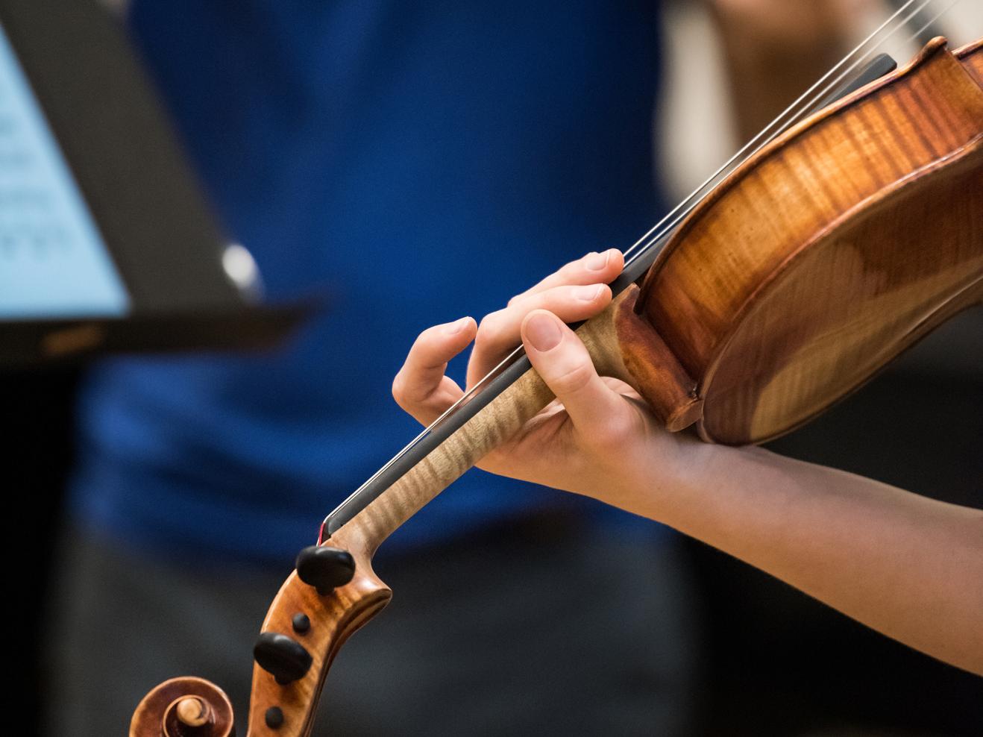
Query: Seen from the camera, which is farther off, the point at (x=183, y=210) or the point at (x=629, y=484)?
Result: The point at (x=183, y=210), by depth.
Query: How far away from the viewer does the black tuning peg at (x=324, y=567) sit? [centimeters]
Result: Its depth is about 66.8 centimetres.
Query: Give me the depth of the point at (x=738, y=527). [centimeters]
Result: Roughly 74.9 centimetres.
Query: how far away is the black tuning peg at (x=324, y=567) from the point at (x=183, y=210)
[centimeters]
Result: 29.9 centimetres or so.
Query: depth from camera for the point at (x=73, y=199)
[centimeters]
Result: Depth: 88.0 centimetres.
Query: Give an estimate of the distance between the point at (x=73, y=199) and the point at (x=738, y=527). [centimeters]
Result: I get 37.6 centimetres.
